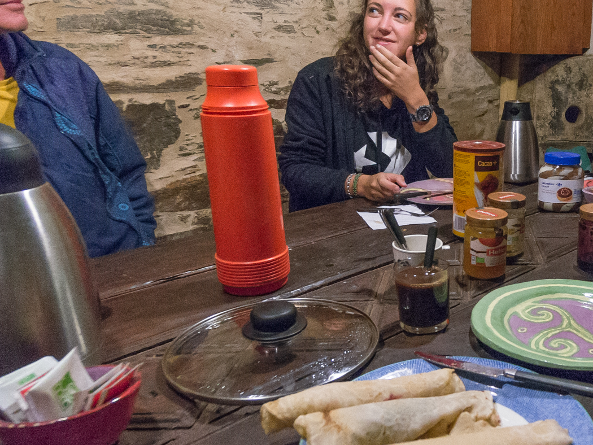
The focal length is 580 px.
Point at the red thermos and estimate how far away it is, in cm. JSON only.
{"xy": [242, 183], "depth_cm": 73.3}
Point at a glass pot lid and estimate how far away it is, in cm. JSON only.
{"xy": [269, 351], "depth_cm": 63.0}
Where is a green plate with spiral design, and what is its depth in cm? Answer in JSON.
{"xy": [571, 324], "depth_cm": 67.4}
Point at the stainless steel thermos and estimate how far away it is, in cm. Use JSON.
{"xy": [1, 258], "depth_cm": 56.0}
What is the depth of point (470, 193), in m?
0.96
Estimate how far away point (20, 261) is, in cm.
56.9
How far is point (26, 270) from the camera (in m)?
0.57
